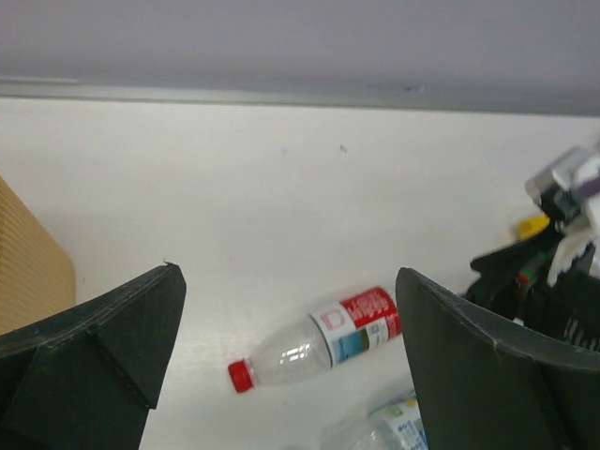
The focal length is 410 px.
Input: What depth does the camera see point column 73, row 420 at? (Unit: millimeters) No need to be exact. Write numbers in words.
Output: Seventy-nine millimetres.
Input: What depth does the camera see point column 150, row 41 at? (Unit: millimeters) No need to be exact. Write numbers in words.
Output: Five hundred sixteen millimetres.
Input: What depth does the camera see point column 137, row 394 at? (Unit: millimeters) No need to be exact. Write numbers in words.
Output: One hundred nine millimetres.
